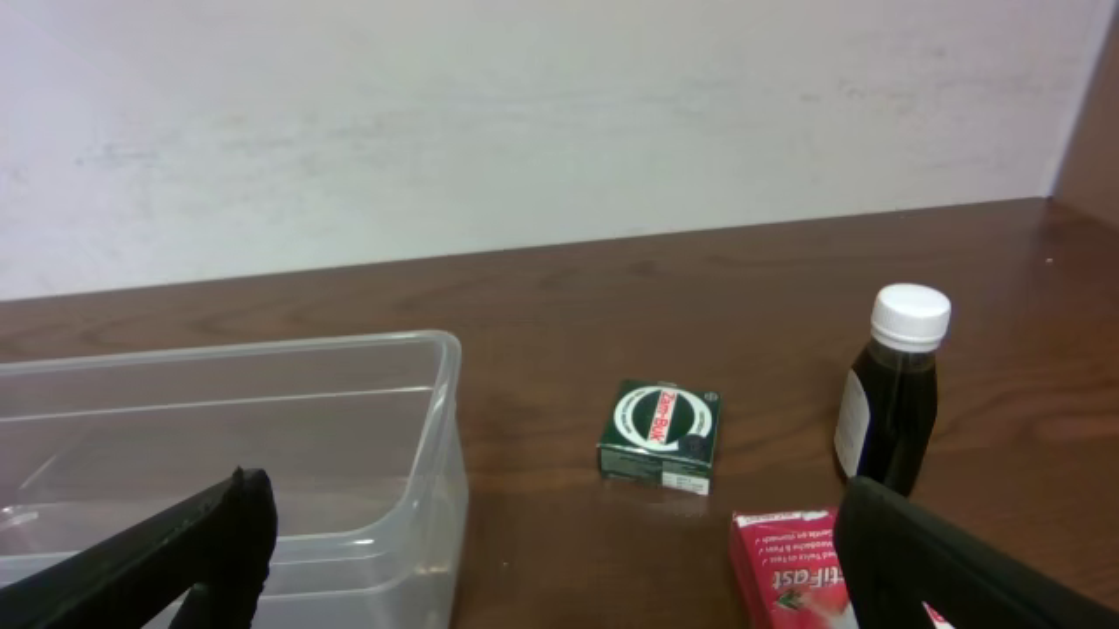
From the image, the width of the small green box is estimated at 6 cm.
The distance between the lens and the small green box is 32 cm.
